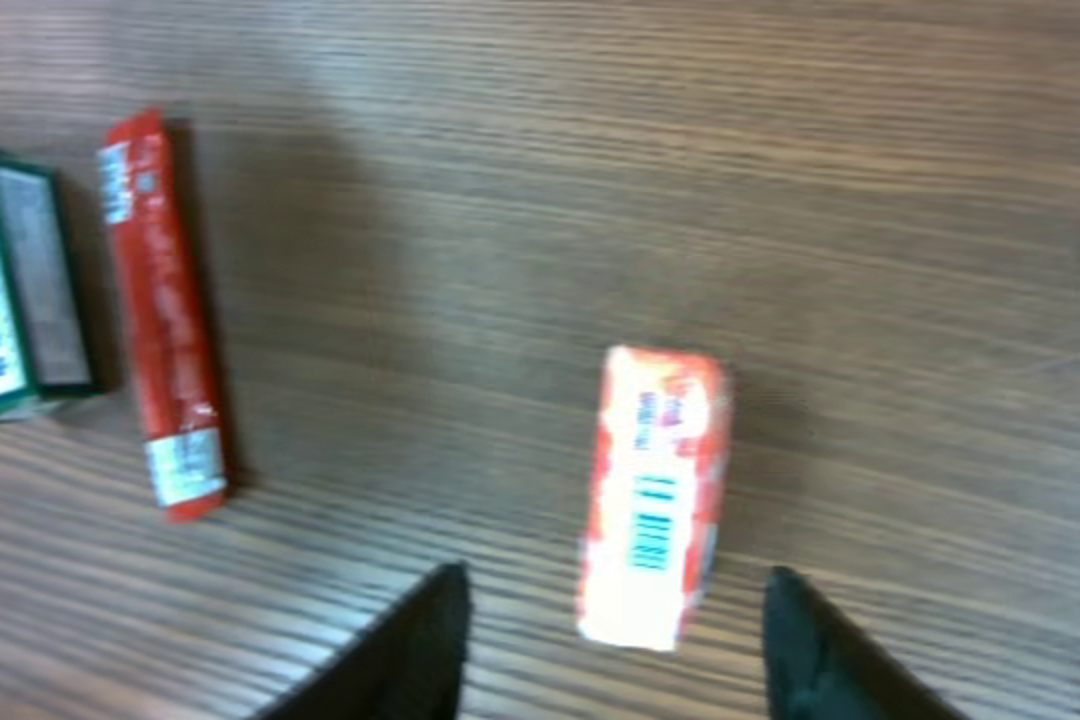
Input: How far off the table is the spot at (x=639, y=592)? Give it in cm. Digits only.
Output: 5.2
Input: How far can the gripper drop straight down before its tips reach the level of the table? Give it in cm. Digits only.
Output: 11.5
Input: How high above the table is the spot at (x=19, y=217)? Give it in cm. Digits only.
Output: 1.8
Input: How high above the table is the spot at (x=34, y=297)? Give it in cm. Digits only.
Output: 1.9
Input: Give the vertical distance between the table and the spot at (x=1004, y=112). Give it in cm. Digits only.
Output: 0.0
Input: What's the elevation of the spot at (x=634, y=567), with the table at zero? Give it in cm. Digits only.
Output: 5.2
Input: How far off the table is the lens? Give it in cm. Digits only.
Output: 20.8
